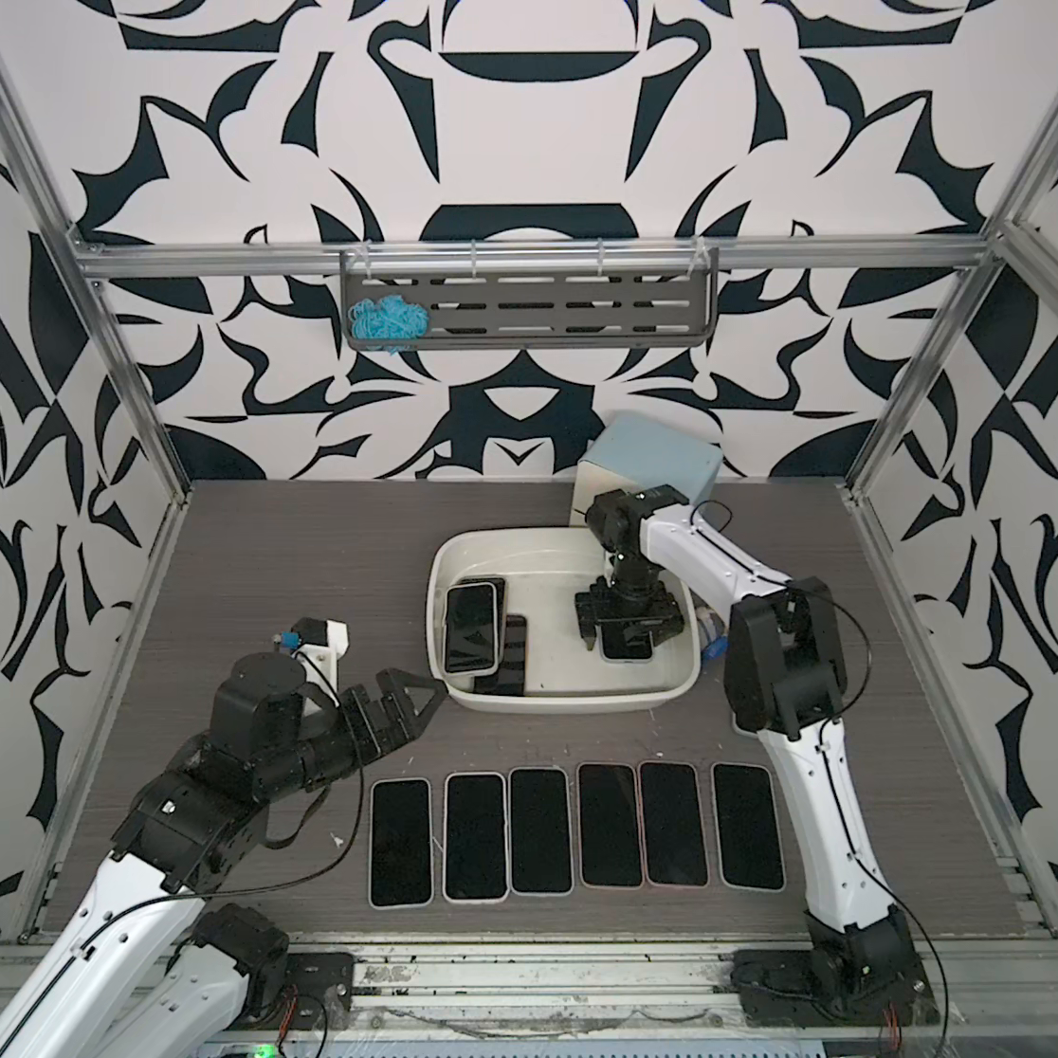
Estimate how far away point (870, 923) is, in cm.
65.5
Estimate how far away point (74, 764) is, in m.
0.968
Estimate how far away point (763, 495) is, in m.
1.266
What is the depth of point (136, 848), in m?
0.494
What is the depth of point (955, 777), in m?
0.909
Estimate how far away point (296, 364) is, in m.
1.093
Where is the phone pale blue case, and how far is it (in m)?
(401, 811), 0.868 m
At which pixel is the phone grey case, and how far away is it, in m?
(539, 859), 0.824 m
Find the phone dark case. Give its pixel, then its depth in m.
(611, 854), 0.835 m
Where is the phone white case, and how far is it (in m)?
(475, 803), 0.877 m
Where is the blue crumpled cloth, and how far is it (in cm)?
(391, 319), 92.3 cm
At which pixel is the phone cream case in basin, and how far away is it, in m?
(471, 610), 1.061 m
